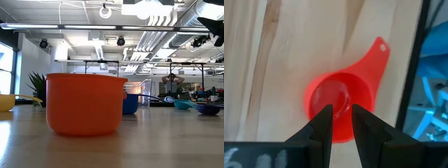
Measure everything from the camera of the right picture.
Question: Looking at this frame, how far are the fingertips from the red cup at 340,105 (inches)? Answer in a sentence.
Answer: I estimate 4.1 inches.

